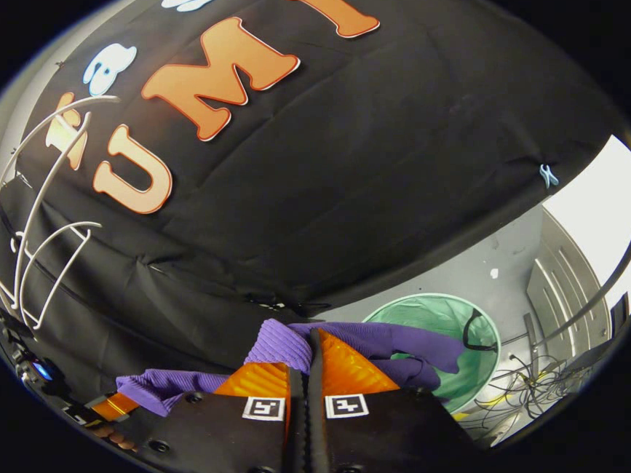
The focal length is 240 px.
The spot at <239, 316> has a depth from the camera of 1.103 meters.
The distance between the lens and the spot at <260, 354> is 0.111 meters.
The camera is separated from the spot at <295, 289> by 1.123 meters.
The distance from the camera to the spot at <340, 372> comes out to 0.096 meters.
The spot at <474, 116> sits 0.578 meters from the camera.
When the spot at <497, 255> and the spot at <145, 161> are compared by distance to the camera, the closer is the spot at <145, 161>.
